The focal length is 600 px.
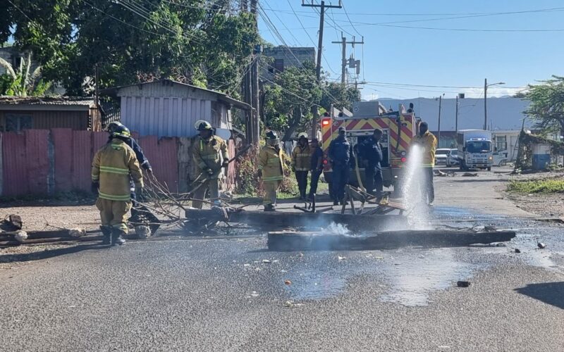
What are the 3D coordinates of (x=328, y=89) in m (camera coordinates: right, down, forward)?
(3.58, -6.65, 45.50)

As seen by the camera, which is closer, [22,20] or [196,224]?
[196,224]

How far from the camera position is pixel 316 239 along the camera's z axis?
795 centimetres

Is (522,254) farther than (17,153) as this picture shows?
No

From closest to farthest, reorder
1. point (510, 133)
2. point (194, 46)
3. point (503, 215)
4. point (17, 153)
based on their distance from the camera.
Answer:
point (503, 215)
point (17, 153)
point (194, 46)
point (510, 133)

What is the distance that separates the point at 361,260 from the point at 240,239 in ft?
7.58

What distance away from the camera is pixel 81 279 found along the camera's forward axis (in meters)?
6.45

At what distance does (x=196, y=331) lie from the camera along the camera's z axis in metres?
4.75

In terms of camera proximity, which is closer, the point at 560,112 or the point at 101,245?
the point at 101,245

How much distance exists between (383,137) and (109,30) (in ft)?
35.2

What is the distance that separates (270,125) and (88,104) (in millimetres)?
17949

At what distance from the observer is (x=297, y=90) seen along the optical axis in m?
37.4

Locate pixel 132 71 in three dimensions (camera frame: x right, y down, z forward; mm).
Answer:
(-5434, -3815, 21703)

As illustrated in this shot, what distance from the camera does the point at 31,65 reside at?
111 feet

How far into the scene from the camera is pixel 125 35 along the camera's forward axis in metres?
20.6

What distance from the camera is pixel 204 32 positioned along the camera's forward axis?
2317 centimetres

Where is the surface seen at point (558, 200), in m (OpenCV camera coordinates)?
(7.27, 0.64, 15.68)

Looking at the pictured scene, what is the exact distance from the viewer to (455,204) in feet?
46.8

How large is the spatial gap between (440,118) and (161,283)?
70.6 metres

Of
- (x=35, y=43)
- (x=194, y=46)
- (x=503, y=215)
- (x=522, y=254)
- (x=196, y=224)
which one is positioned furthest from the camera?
(x=194, y=46)

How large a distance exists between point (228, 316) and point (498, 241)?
4678 millimetres

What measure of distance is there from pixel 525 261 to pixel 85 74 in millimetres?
18386

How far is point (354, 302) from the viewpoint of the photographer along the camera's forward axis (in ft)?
18.0
